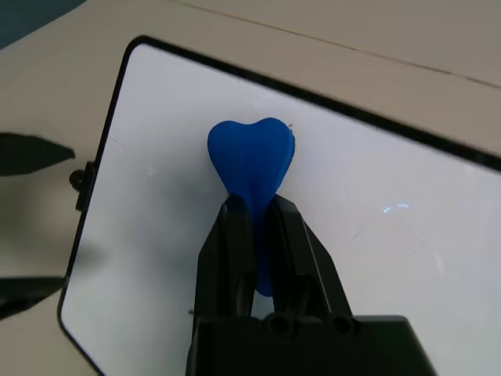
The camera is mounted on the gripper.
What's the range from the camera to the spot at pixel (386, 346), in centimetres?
It's roughly 6 centimetres from the lens.
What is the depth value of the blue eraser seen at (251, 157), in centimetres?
Around 12 centimetres.
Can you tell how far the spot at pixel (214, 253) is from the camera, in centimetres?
The spot at pixel (214, 253) sits about 9 centimetres away.
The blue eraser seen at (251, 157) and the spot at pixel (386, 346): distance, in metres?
roughly 0.08 metres
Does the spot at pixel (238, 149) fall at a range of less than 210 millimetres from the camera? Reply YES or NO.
YES
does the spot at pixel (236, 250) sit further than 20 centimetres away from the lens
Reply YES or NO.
NO
